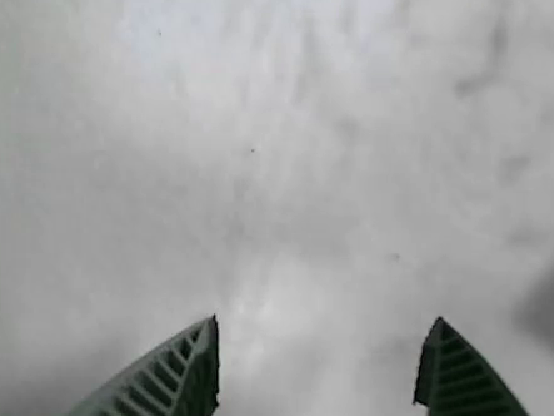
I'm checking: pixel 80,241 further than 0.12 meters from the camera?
yes
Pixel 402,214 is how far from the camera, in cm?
15.5
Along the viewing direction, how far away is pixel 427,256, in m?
0.155
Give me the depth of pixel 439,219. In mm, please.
154
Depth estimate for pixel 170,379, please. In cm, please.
10.4
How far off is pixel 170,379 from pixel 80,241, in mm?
76
